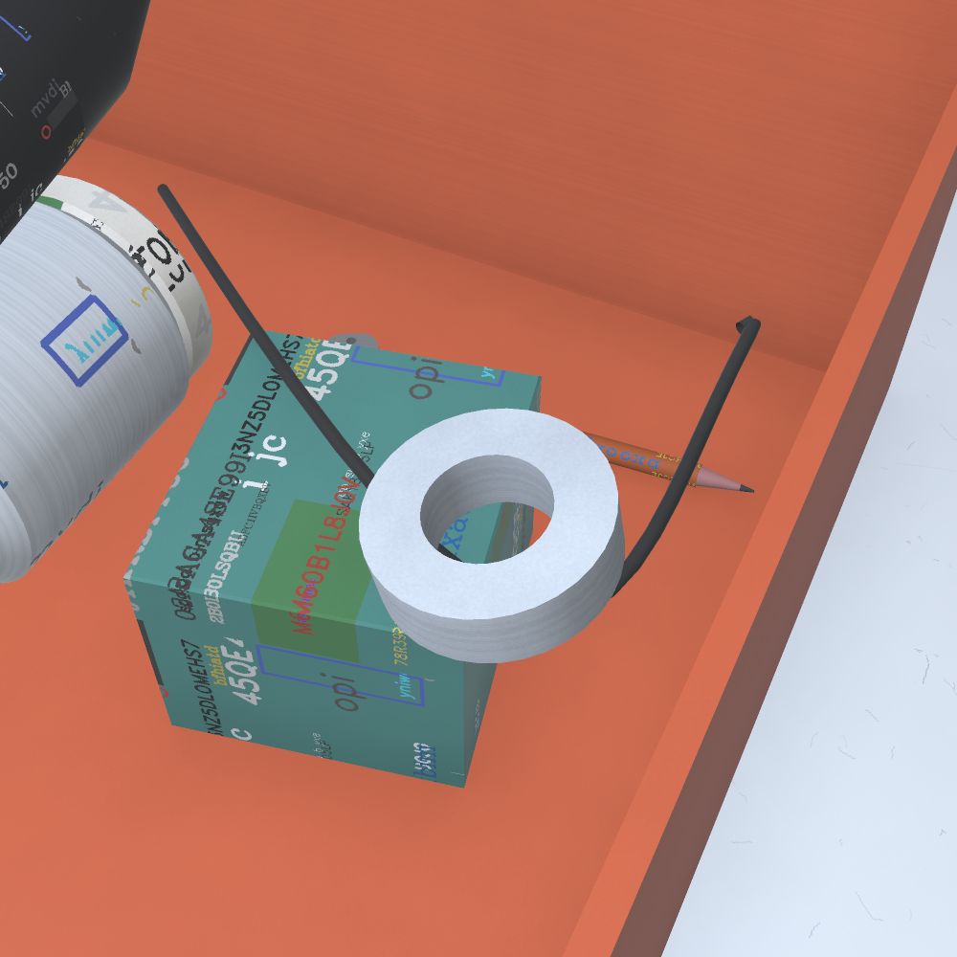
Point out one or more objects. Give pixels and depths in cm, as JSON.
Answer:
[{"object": "box", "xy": [294, 573], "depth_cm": 34.5}]

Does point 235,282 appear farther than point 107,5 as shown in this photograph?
Yes

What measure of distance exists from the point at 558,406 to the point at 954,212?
0.727 ft

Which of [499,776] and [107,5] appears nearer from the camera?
[107,5]

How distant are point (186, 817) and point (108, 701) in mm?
50

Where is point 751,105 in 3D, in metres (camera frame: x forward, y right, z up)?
(0.443, 0.093, 0.127)

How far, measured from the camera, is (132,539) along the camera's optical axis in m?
0.451

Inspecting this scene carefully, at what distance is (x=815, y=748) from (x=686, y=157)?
213 mm

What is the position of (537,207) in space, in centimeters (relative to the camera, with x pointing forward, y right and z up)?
(51.6, 2.3, 10.8)

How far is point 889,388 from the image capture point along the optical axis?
506mm

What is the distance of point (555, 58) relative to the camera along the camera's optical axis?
46.5 cm

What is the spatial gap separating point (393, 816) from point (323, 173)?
0.959 ft

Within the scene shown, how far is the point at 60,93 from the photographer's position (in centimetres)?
32.6

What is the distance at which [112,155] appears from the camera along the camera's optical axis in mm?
601

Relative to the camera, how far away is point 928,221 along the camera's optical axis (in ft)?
1.059

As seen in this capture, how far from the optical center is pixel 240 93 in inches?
21.51

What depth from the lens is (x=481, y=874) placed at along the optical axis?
1.215 ft

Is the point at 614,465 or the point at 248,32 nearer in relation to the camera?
the point at 614,465
